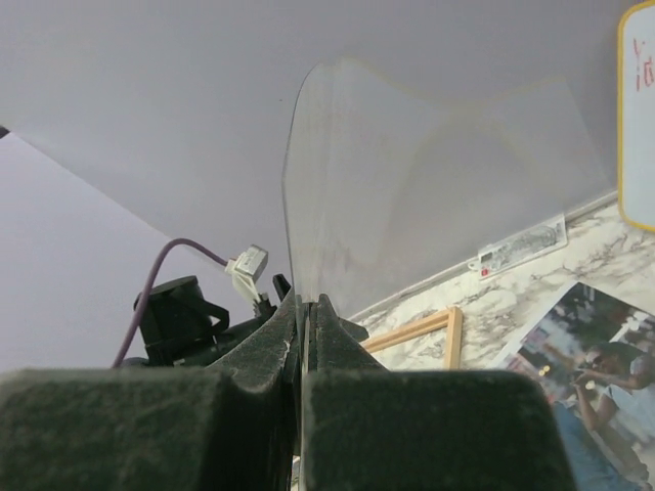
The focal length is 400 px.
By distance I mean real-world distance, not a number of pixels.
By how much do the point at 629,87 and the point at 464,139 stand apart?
0.23 metres

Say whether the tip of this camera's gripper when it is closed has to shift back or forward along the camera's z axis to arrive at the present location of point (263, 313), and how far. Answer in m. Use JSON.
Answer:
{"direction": "forward", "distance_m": 0.308}

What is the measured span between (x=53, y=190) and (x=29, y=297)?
26.7 centimetres

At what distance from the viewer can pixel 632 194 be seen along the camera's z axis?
54.4cm

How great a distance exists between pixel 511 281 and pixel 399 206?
0.25 m

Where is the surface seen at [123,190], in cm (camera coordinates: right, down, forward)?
(-51.1, -14.2, 98.2)

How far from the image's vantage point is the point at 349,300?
1066 millimetres

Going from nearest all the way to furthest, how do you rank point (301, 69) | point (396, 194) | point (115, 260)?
1. point (301, 69)
2. point (396, 194)
3. point (115, 260)

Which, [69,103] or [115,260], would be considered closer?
[69,103]

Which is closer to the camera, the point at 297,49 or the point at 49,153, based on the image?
the point at 297,49

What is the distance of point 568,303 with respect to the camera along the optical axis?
0.58 m

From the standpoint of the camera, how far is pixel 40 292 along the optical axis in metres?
0.83

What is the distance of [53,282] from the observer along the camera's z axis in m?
0.85

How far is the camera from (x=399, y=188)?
0.77m

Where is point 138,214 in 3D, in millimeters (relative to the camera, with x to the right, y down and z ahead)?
(-497, -89, 1033)

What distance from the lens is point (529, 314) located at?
631 mm

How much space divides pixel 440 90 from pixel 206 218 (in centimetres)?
61.7

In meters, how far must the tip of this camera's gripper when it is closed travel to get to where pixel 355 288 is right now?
0.88

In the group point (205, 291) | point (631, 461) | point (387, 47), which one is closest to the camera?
point (631, 461)

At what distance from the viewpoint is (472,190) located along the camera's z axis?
73.0 cm

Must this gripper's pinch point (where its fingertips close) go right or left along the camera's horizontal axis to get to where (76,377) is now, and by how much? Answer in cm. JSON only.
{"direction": "left", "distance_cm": 1.6}

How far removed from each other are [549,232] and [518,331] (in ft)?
0.65

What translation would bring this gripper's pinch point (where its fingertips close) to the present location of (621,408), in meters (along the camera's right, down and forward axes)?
(0.333, 0.161, 0.296)

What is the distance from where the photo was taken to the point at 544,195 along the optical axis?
2.288 ft

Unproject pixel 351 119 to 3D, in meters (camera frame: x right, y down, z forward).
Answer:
(0.036, -0.222, 0.689)

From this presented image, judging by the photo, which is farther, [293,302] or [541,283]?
[541,283]

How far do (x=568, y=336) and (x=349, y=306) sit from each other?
603 millimetres
